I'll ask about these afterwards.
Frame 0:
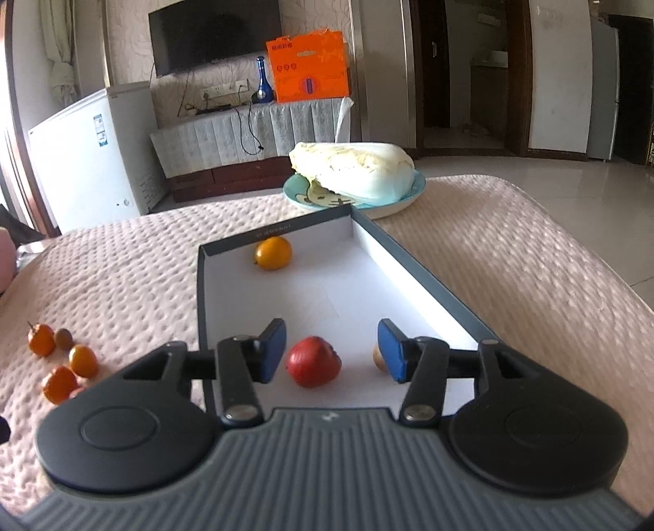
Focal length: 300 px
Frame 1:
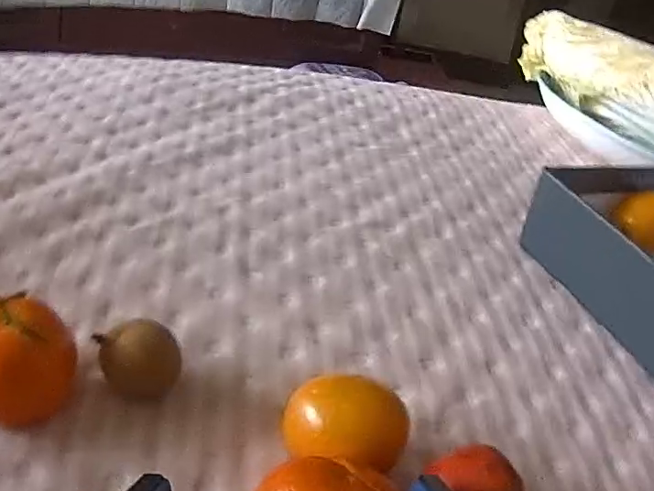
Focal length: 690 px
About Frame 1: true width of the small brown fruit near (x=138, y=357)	1.0in
